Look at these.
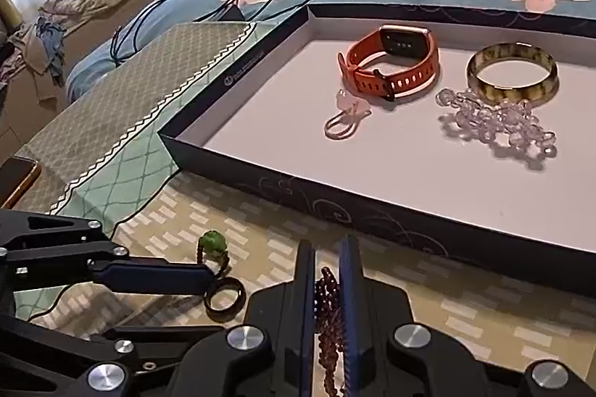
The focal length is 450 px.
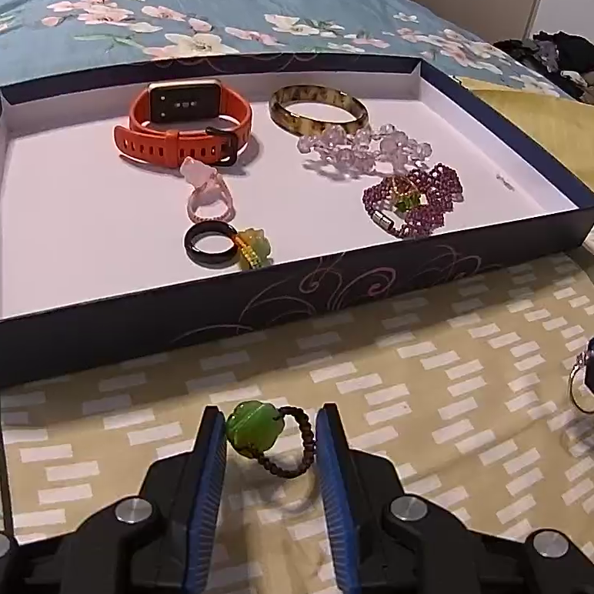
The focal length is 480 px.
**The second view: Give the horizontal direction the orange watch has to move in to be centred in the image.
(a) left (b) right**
b

